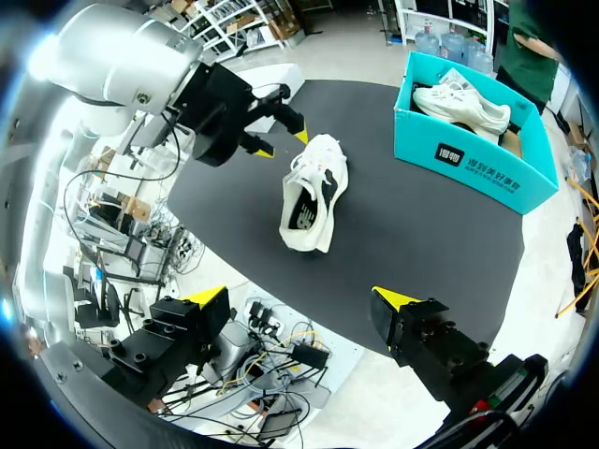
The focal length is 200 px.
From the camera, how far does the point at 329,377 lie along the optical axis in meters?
0.85

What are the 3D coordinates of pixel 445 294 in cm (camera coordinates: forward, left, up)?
(29.7, -29.0, -14.7)

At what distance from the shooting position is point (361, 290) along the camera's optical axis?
367 mm

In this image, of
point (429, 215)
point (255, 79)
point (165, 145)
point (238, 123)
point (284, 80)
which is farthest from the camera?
point (165, 145)

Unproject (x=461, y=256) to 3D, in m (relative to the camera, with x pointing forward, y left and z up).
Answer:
(0.304, -0.332, -0.074)

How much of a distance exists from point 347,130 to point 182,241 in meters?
1.82

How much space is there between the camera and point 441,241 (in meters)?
0.33

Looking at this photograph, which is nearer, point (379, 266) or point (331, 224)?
point (379, 266)

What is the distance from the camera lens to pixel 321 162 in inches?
16.17

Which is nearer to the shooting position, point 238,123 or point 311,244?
point 238,123

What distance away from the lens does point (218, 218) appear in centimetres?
56.7

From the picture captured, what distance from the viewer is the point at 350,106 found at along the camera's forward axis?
0.52 m

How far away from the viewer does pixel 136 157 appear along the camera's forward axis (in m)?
2.17

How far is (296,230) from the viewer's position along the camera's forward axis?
365mm

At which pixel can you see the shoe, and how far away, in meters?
[314, 193], 0.374 meters

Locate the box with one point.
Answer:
(478,141)

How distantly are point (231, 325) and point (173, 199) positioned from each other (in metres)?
0.82

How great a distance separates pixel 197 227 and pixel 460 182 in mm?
762

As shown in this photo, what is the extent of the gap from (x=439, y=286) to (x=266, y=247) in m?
0.40
